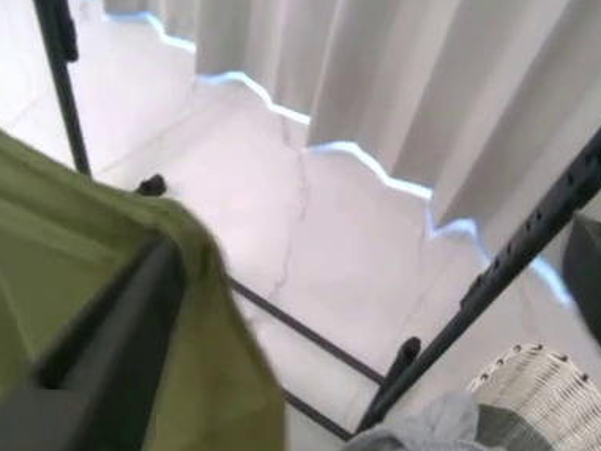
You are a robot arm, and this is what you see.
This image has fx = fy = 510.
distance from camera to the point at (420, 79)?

Depth: 47.3 in.

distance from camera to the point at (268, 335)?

Depth: 42.5 in.

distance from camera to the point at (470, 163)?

Depth: 46.9 in.

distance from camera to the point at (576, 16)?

Depth: 35.6 in.

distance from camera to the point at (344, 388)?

Depth: 40.8 in.

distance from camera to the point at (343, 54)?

Depth: 49.5 in.

